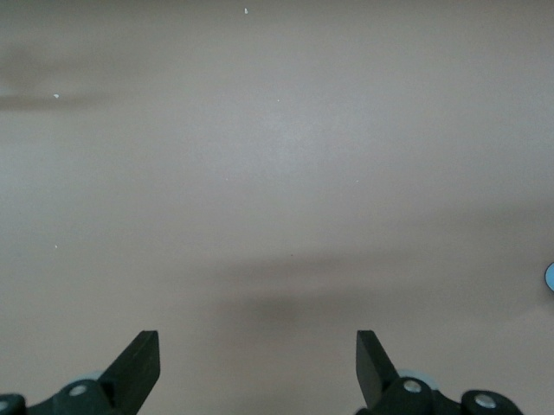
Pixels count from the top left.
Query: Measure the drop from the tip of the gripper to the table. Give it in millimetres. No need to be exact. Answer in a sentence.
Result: I'd estimate 373 millimeters.
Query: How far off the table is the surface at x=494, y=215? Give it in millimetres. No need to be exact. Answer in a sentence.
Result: It's 0 millimeters up.
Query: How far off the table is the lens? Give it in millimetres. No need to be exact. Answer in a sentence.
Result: The camera is at 530 millimeters.
